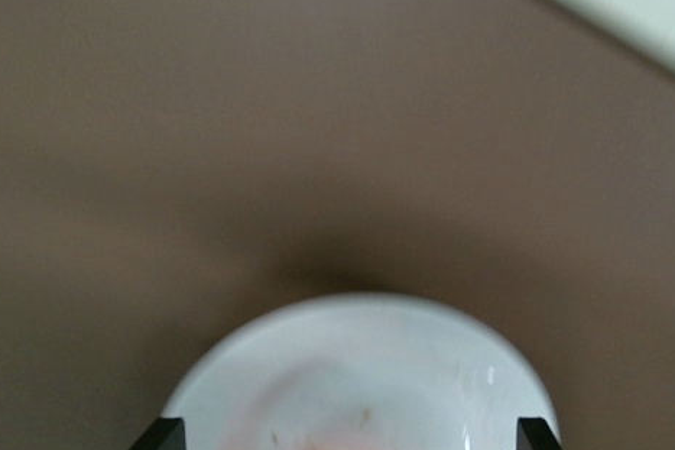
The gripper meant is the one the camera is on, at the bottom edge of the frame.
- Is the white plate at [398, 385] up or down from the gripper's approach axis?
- Down.
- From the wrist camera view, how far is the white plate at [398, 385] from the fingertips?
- 169 mm.
